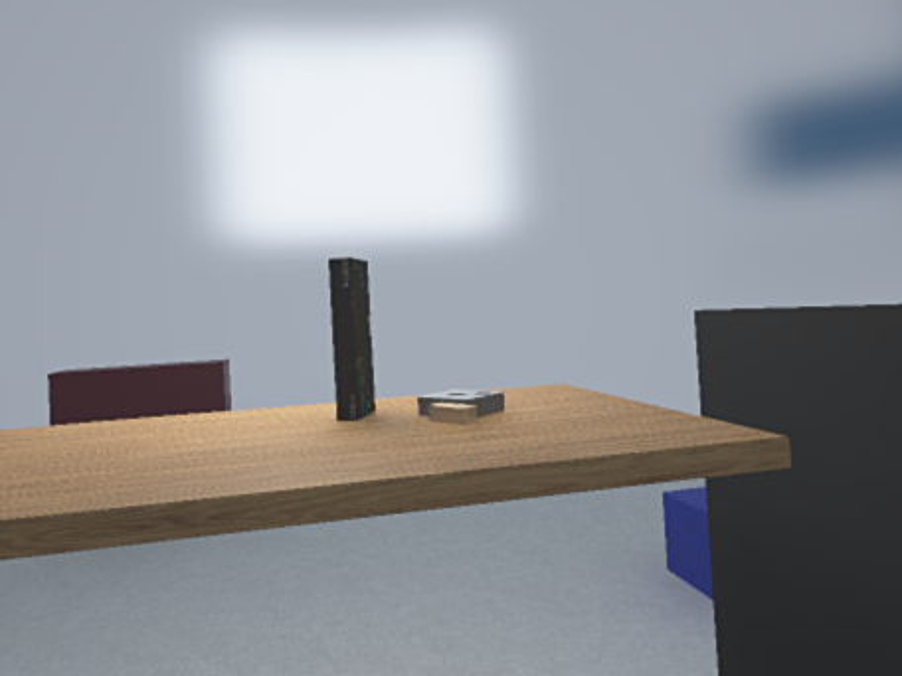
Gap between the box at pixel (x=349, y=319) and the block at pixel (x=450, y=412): 10.1 cm
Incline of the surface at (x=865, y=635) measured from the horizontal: 90°
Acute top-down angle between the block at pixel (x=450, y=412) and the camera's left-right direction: 48°
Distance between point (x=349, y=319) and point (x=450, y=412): 18.9 cm
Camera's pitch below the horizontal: 2°
